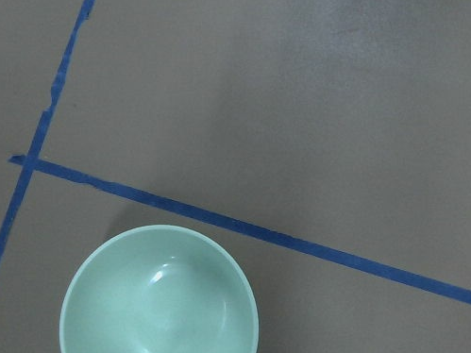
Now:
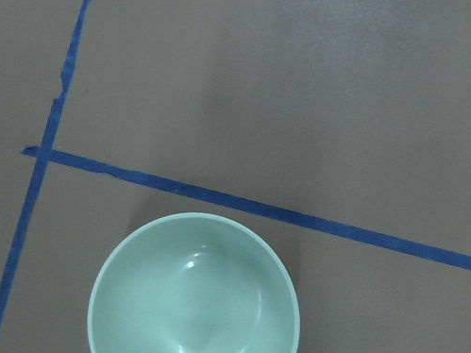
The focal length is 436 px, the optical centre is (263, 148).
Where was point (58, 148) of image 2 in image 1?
[44, 158]
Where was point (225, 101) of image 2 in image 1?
[203, 121]
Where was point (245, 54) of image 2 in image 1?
[225, 78]
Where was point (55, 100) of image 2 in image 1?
[43, 113]
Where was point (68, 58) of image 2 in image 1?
[58, 73]
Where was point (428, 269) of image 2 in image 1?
[385, 288]
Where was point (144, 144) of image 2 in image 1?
[125, 158]
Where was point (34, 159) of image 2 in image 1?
[20, 167]
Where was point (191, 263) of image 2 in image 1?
[161, 273]
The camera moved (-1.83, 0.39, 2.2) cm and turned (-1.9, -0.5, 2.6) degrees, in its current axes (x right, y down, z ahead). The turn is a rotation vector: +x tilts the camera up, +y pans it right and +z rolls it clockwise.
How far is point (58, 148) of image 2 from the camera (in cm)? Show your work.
Same point in image 1: (44, 158)
Lens distortion: small
Without the rotation = (44, 158) rotated by (1.9, 0.5, -2.6) degrees = (49, 153)
Shift in x = 49 - 58 = -9 px, too small to triangulate
Depth ~ 34.5 cm
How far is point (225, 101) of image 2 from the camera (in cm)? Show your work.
Same point in image 1: (203, 121)
Lens distortion: small
Without the rotation = (203, 121) rotated by (1.9, 0.5, -2.6) degrees = (205, 109)
Shift in x = 205 - 225 = -20 px
Pixels from centre = 205 - 263 = -58 px
Depth = (focal length * move right - pixels from centre * move ahead) / shift = (436 * (-1.83) - (-58) * 2.2) / (-20) = (-797.88 - (-127.6)) / (-20) = -670.28 / (-20) = 33.5 cm
